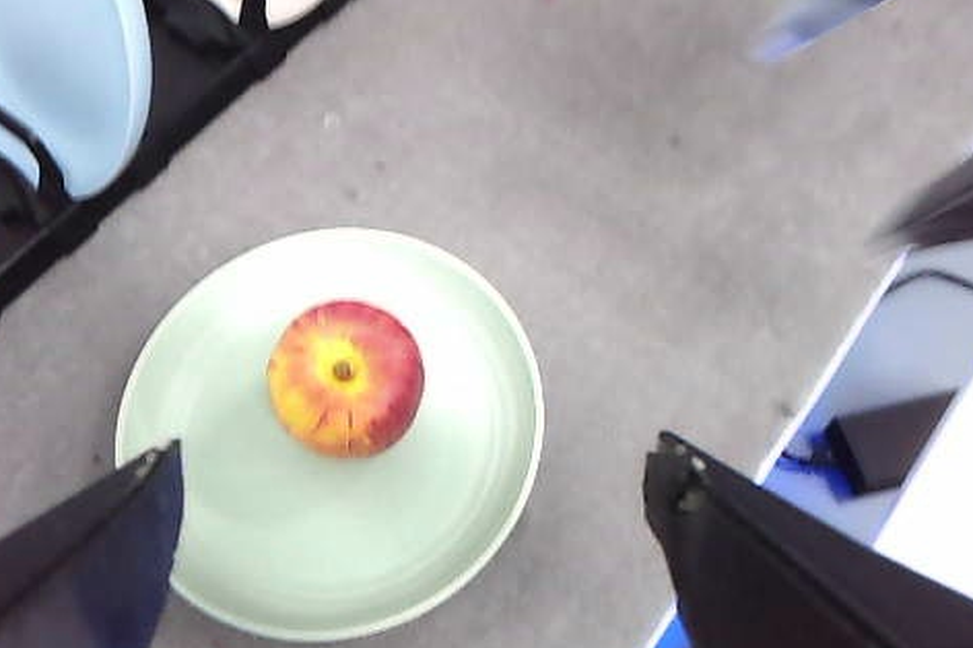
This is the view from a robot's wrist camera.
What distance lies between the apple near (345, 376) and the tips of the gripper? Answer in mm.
Distance is 276 mm.

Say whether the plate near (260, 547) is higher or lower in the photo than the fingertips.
The plate near (260, 547) is lower in the photo.

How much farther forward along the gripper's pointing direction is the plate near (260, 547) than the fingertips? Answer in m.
Around 0.247 m forward.

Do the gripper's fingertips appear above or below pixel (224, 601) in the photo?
The gripper's fingertips appear above pixel (224, 601) in the photo.

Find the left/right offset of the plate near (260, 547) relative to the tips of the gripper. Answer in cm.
That's 7.2 cm left.

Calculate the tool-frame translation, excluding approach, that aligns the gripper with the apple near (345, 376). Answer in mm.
You'd move 31 mm left and 111 mm down.

